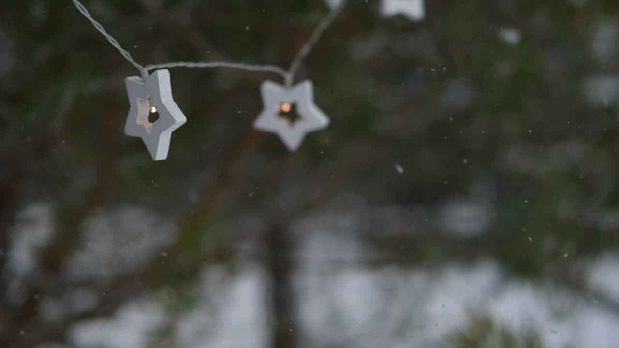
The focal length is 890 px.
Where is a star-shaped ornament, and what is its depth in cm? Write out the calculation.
Pixel: (149, 108)
Opposite edges: (148, 77), (159, 160)
Apparent size = sqrt((159 - 148)^2 + (160 - 77)^2) = 84 px
Physical size: about 4.8 cm
Distance = focal length * physical size / apparent size = 890 * 4.8 / 84 = 50.9 cm
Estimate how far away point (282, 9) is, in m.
0.727
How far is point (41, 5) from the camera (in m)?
0.682
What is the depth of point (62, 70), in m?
0.684
